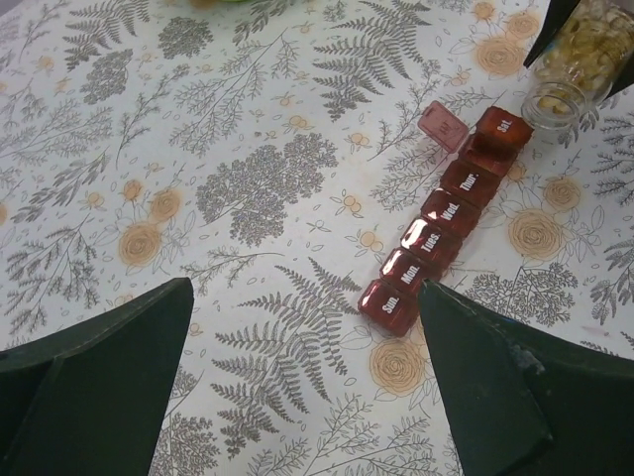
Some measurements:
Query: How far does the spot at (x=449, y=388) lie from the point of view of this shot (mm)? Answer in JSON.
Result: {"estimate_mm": 118}
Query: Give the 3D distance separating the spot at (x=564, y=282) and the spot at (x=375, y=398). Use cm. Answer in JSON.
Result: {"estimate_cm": 16.3}
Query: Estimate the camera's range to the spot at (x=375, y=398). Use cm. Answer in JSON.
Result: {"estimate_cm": 27.6}
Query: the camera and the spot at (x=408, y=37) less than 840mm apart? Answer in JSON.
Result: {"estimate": true}
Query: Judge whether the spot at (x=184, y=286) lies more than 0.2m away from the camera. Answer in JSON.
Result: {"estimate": false}
